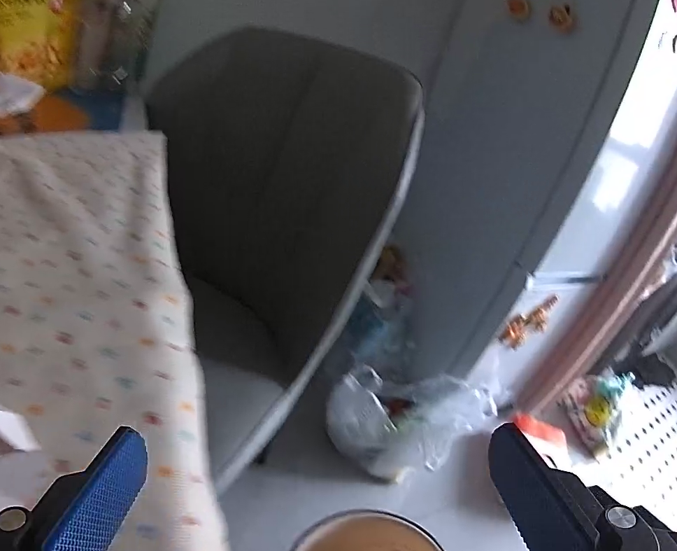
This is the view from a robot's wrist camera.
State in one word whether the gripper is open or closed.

Open

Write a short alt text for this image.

A grey chair beside a table with a spotted cloth, seen between gripper fingers.

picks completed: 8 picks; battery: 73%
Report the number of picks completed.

8 picks

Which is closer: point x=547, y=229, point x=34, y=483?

It's point x=34, y=483.

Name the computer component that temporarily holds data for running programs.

RAM

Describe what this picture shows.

A gripper's two blue and black fingers reach into a room with a grey upholstered chair, a table under a colourfully patterned white cloth, plastic bags on the floor and a tall grey cabinet or fridge.

